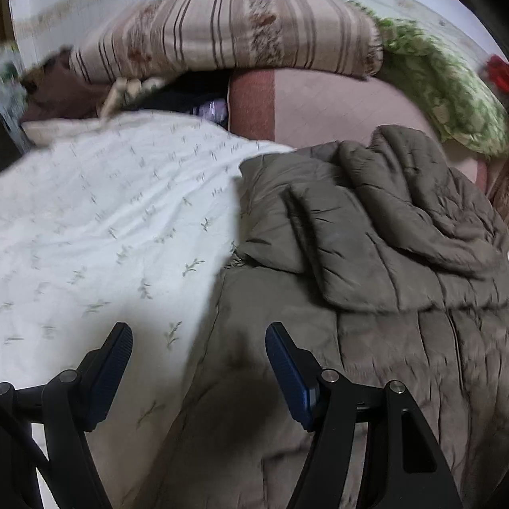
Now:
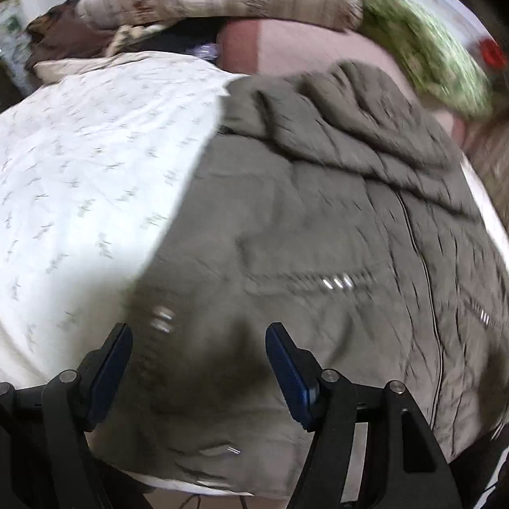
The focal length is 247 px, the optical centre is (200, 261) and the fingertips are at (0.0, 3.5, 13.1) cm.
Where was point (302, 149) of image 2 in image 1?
[356, 306]
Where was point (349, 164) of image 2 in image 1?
[408, 306]
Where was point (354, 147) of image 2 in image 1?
[413, 277]
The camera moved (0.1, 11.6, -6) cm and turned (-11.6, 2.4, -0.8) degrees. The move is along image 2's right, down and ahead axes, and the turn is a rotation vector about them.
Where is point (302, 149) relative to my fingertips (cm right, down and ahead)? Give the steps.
Same point in image 1: (356, 306)
Lens distortion: too large to triangulate
Depth by eye ≈ 22.1 cm
Right of the camera ≈ 10.6 cm
Down from the camera ≈ -11.7 cm
Offset = (right, down, depth) - fingertips = (10.6, -11.7, 22.1) - (0.0, 3.5, 13.1) = (10.6, -15.2, 9.0) cm
Is that point where the fingertips would close? no
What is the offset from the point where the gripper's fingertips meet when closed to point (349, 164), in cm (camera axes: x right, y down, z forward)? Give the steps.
Same point in image 1: (408, 306)
Lens distortion: too large to triangulate
Depth by eye ≈ 22.2 cm
Right of the camera ≈ 16.6 cm
Down from the camera ≈ -10.9 cm
Offset = (right, down, depth) - fingertips = (16.6, -10.9, 22.2) - (0.0, 3.5, 13.1) = (16.6, -14.4, 9.1) cm
Is that point where the fingertips would close? no
